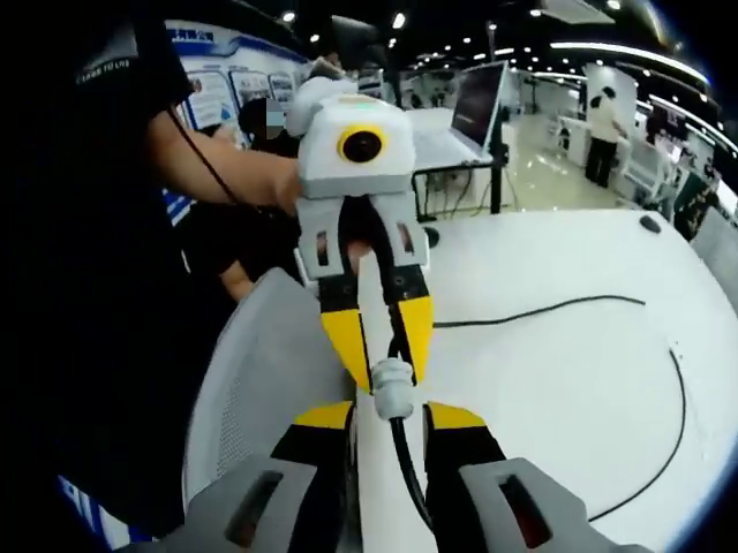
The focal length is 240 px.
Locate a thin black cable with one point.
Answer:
[403,455]

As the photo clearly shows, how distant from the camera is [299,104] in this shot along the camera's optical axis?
10.8cm

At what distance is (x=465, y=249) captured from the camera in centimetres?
47.3

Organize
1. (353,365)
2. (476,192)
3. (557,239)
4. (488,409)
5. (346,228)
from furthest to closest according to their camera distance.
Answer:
1. (476,192)
2. (557,239)
3. (488,409)
4. (346,228)
5. (353,365)

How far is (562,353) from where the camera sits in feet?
0.903

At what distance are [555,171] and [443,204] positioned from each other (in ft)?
6.786

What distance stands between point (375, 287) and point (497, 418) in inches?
11.82

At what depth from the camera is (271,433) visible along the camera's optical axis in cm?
22.6

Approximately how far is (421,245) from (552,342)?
0.957 feet

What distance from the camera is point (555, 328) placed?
12.03 inches

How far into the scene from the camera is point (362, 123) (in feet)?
0.354

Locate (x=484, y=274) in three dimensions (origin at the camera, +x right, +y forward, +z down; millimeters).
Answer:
(190, 415, -22)

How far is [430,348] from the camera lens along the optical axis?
0.337m

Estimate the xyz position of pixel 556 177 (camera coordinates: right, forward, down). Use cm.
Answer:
(224.7, 228.9, -139.1)

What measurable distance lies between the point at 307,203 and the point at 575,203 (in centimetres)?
285.9

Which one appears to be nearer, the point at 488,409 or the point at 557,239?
the point at 488,409

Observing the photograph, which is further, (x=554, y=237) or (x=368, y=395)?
(x=554, y=237)

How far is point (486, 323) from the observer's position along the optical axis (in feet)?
1.135
